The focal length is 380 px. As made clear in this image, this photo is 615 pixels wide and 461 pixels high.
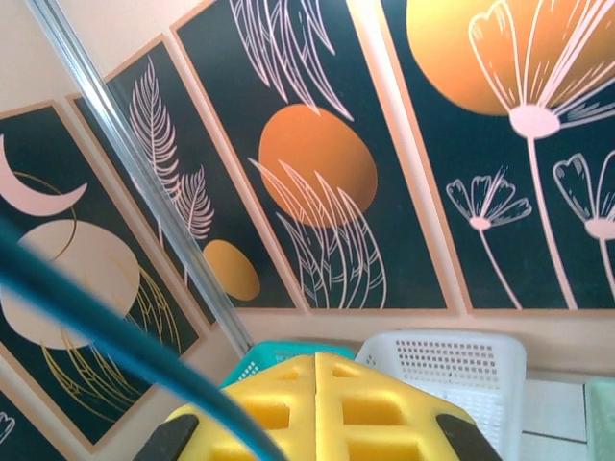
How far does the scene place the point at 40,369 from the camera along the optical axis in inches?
27.22

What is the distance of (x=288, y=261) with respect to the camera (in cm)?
81.8

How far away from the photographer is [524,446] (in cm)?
53.2

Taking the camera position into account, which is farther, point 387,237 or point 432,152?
point 387,237

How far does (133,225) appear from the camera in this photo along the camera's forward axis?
0.86m

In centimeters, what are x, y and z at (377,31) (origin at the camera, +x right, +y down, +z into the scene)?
(9.2, -26.9, 49.8)

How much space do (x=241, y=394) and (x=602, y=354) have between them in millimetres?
704

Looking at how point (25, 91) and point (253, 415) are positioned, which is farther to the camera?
point (25, 91)

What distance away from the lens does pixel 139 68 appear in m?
0.74

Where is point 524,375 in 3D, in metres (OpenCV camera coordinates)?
(0.296, 0.192, 0.513)

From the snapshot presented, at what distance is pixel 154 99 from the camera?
2.495ft

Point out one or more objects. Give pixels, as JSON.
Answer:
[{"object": "blue cable", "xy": [106, 336]}]

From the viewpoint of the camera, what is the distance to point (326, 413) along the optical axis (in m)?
0.06

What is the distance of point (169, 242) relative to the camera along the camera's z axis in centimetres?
92.9

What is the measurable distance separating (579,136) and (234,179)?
1.871 ft

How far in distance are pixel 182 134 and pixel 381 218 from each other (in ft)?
1.45

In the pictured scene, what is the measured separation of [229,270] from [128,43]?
0.53 meters

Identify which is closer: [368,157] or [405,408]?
[405,408]
